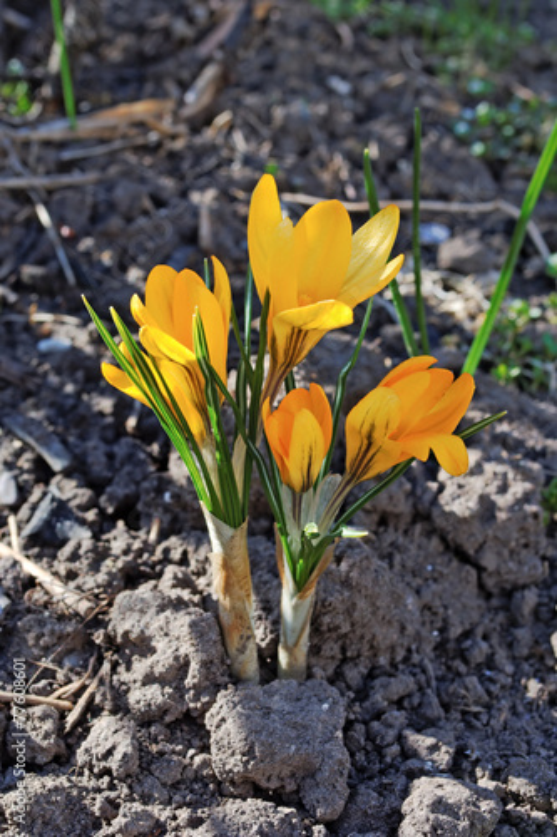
Input: How far does the white flower stem located at (x=233, y=595) sit from the crocus flower located at (x=313, y=270)? A rough figure will do. Reply in plain English.
Output: It comes to 0.08 meters.
Input: which is nearer, pixel (x=398, y=188) or the narrow green leaf located at (x=417, y=231)
Reply in plain English.
Output: The narrow green leaf located at (x=417, y=231), it seems.
Input: How far from the small stone located at (x=283, y=742) is the narrow green leaf located at (x=417, y=231)? A rough figure will do. Reply in plain English.
Output: approx 0.13 meters
Input: Say the depth of the crocus flower located at (x=313, y=270). A rough figure will do. Reply in plain English.
Output: 0.25 meters.
Input: Report the depth value at the flower cluster located at (x=283, y=421). A rough figure will do. Reply in plain English.
Output: About 0.26 meters.
